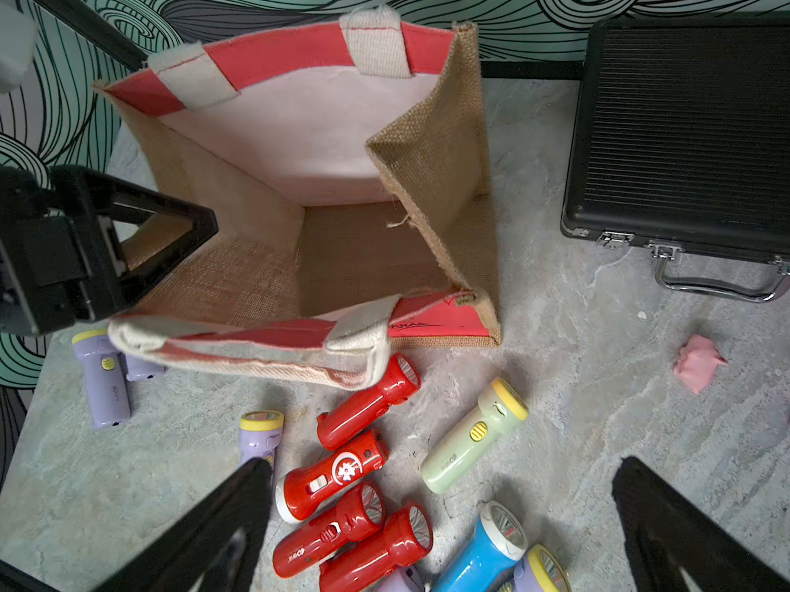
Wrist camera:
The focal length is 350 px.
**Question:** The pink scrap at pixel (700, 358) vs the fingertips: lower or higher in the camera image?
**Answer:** In the camera image, the pink scrap at pixel (700, 358) appears higher than the fingertips.

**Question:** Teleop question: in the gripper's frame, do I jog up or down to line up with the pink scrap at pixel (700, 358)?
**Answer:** You'd move down.

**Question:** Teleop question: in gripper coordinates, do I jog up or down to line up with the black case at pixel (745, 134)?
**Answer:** It's up.

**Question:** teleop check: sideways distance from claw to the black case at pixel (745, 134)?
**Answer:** My estimate is 27.9 centimetres right.

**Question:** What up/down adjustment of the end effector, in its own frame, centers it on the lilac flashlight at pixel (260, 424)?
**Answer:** The gripper should go 21.4 centimetres down.

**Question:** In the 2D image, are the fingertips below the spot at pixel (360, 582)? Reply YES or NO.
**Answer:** NO.

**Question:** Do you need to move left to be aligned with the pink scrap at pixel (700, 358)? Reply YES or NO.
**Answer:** NO

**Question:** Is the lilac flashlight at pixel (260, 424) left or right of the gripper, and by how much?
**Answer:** Approximately 19.3 centimetres left.

